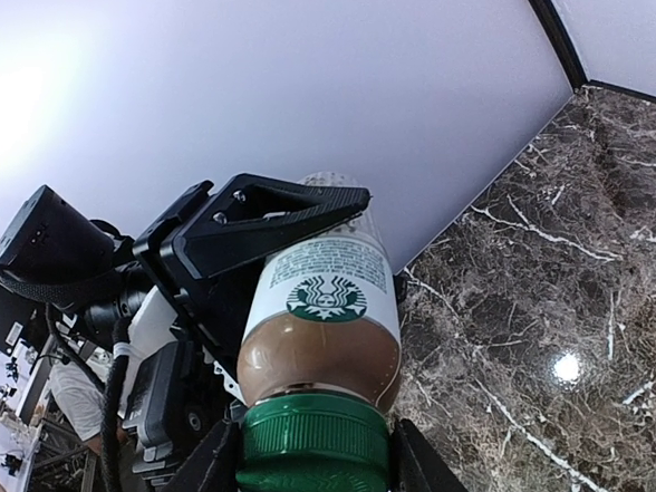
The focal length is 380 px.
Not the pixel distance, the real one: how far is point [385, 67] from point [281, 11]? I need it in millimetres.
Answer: Around 178 mm
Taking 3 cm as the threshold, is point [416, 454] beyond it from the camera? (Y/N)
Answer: Y
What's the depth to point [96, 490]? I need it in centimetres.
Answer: Around 228.8 cm
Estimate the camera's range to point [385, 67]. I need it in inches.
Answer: Around 21.3 in
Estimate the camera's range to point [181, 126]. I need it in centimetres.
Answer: Around 50.8 cm
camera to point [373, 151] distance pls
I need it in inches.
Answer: Around 23.6 in
